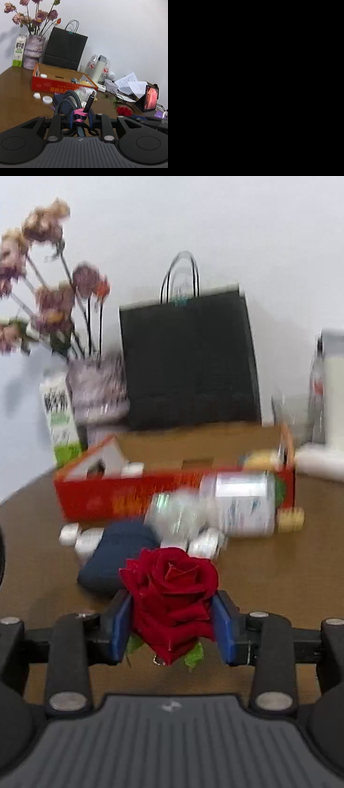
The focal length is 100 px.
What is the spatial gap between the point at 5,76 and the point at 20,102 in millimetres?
247

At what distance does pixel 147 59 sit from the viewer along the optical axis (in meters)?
0.982

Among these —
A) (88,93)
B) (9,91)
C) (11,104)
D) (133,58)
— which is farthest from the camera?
(133,58)

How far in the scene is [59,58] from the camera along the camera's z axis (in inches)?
25.23

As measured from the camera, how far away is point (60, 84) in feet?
1.380

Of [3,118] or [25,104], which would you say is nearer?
[3,118]

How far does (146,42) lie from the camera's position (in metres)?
0.887

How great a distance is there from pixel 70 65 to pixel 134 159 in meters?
0.678

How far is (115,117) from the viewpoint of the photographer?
1.378ft

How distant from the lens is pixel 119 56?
86.9 centimetres

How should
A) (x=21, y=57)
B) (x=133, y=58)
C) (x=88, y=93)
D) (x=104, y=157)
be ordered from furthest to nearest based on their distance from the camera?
(x=133, y=58) > (x=21, y=57) > (x=88, y=93) > (x=104, y=157)

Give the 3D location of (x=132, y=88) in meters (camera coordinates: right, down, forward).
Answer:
(0.424, 0.035, 0.763)

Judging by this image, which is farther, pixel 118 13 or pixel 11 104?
pixel 118 13

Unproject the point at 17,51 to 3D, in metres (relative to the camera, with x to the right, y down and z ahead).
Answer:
(-0.467, -0.232, 0.533)

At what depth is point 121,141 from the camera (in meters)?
0.053

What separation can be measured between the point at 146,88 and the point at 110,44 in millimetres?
491

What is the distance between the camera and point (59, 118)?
0.090 metres

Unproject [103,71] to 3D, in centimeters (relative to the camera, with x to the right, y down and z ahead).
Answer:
(17.7, -11.2, 84.6)

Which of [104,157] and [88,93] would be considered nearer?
[104,157]

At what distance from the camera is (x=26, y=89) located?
383 millimetres

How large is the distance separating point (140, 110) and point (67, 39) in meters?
0.724

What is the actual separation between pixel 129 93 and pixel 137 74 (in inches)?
14.12

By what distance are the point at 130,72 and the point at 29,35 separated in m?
1.004
